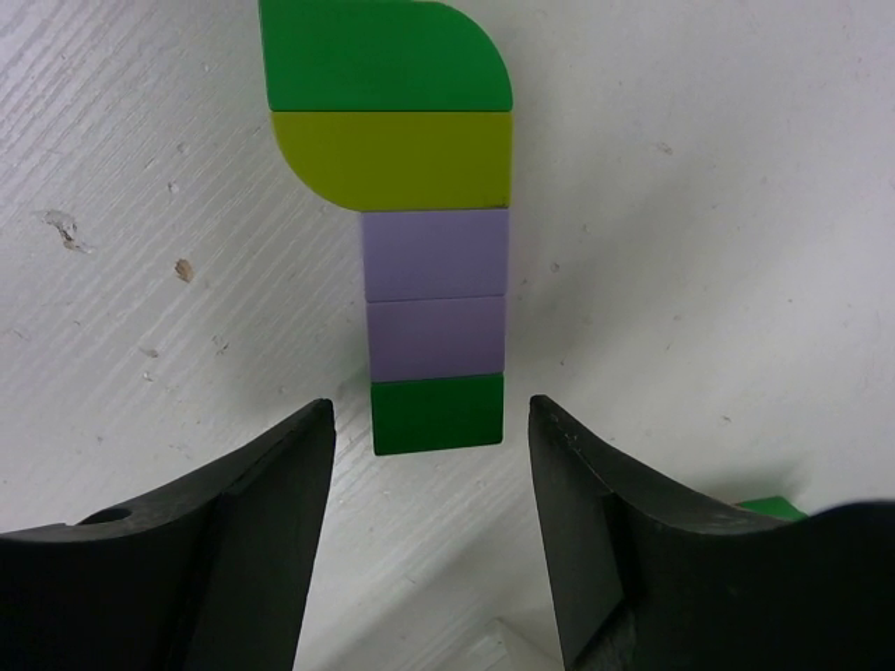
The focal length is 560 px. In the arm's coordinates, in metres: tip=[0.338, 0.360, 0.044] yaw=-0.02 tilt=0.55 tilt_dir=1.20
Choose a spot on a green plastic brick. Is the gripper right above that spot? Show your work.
Green plastic brick: pixel (424, 415)
Going straight down, the gripper lands at: (431, 410)
Error right in the image ≈ -0.004 m
Error up in the image ≈ 0.008 m
Image right, in the arm's axes = (cos(yaw), sin(yaw)) = (cos(-0.02), sin(-0.02)) = (1.000, -0.020)
Image up, in the arm's axes = (-sin(yaw), cos(yaw)) = (0.020, 1.000)
Move = error right × image right + error up × image up = -0.004 × (1.000, -0.020) + 0.008 × (0.020, 1.000) = (-0.004, 0.008) m
Goal = tip + move = (0.338, 0.360) + (-0.004, 0.008) = (0.334, 0.368) m
Distance to move = √((-0.004)² + 0.008²) = 0.009 m
Lined up (within 0.02 m)? 0.009 < 0.02, so yes
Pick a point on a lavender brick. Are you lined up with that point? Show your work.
Lavender brick: pixel (421, 255)
Going straight down, the gripper lands at: (431, 410)
Error right in the image ≈ -0.004 m
Error up in the image ≈ 0.046 m
Image right, in the arm's axes = (cos(yaw), sin(yaw)) = (cos(-0.02), sin(-0.02)) = (1.000, -0.020)
Image up, in the arm's axes = (-sin(yaw), cos(yaw)) = (0.020, 1.000)
Move = error right × image right + error up × image up = -0.004 × (1.000, -0.020) + 0.046 × (0.020, 1.000) = (-0.003, 0.046) m
Goal = tip + move = (0.338, 0.360) + (-0.003, 0.046) = (0.335, 0.406) m
Distance to move = √((-0.003)² + 0.046²) = 0.046 m
Lined up (within 0.02 m)? 0.046 ≥ 0.02, so no
